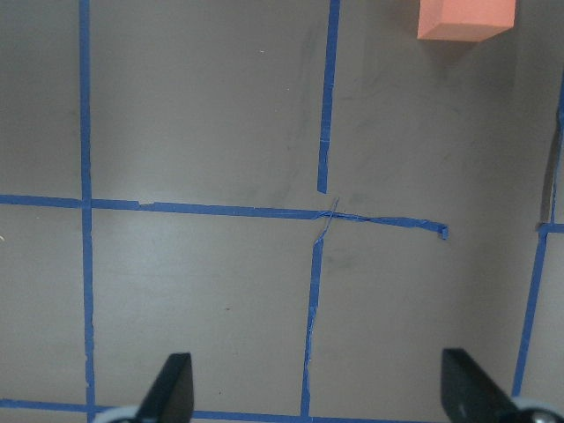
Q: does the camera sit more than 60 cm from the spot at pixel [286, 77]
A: no
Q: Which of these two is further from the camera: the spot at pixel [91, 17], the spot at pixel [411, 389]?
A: the spot at pixel [411, 389]
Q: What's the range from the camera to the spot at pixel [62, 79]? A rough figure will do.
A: roughly 41 cm
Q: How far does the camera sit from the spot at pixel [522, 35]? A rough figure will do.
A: roughly 40 cm
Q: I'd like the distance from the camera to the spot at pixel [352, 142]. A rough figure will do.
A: roughly 42 cm
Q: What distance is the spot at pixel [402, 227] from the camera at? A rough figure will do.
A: roughly 43 cm
